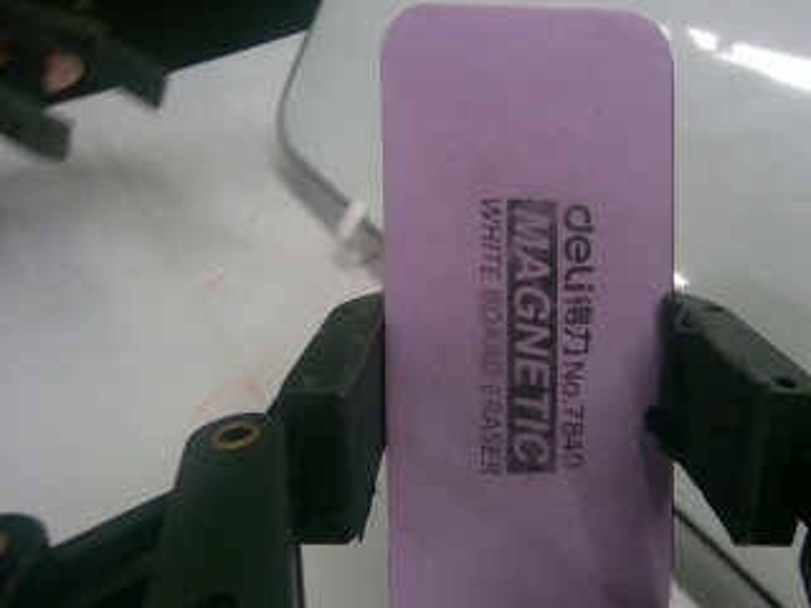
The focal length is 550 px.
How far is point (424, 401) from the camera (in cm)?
9.4
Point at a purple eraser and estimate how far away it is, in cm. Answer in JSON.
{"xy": [530, 209], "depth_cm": 9.3}
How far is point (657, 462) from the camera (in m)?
0.095
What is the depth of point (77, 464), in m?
0.229
